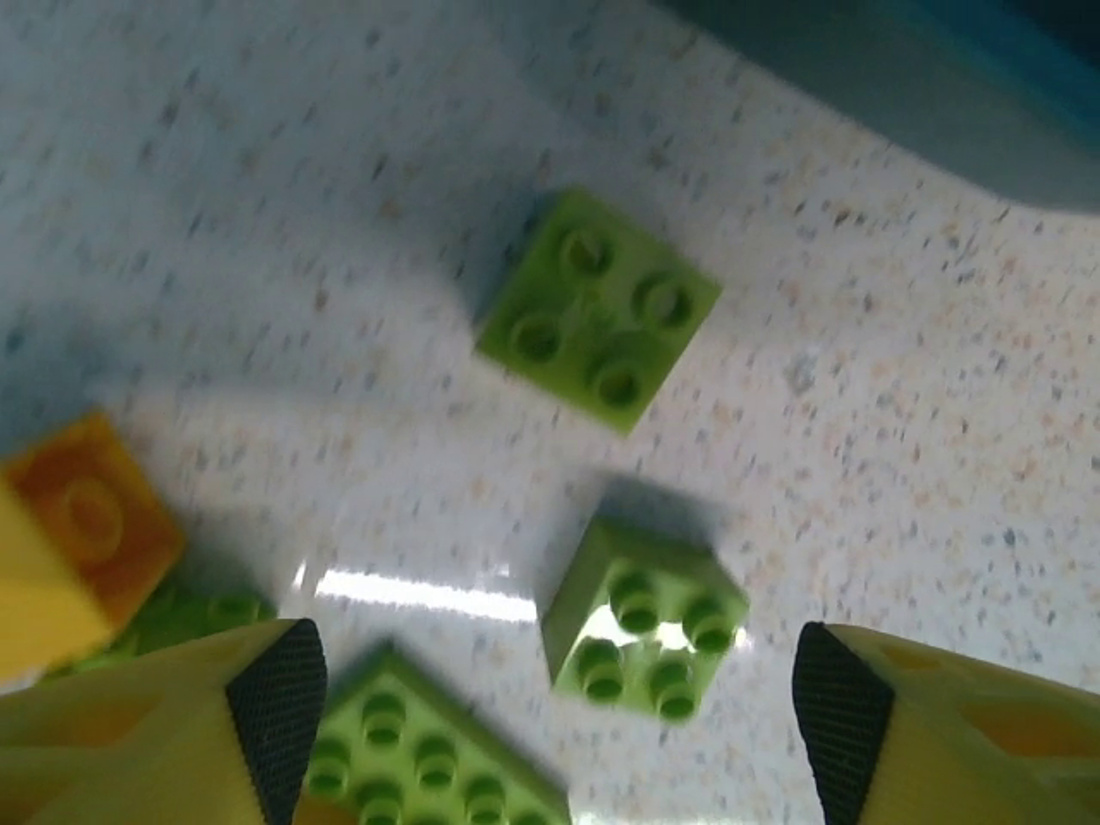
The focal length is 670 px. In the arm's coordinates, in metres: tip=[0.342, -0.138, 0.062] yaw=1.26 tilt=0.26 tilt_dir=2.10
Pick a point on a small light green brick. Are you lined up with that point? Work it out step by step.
Small light green brick: at (650, 619)
Going straight down, the gripper lands at: (519, 509)
Offset right in the picture ~ 0.023 m
Offset up in the picture ~ -0.015 m
Picture right, in the arm's axes = (cos(yaw), sin(yaw)) = (cos(1.26), sin(1.26)) = (0.306, 0.952)
Picture up, in the arm's axes = (-sin(yaw), cos(yaw)) = (-0.952, 0.306)
Move = offset right * picture right + offset up * picture up = 0.023 * (0.306, 0.952) + (-0.015) * (-0.952, 0.306) = (0.021, 0.017) m
Goal = tip + move = (0.342, -0.138) + (0.021, 0.017) = (0.363, -0.121) m
Length of the move = sqrt(0.021**2 + 0.017**2) = 0.027 m
Lined up (within 0.02 m)? 0.027 >= 0.02, so no
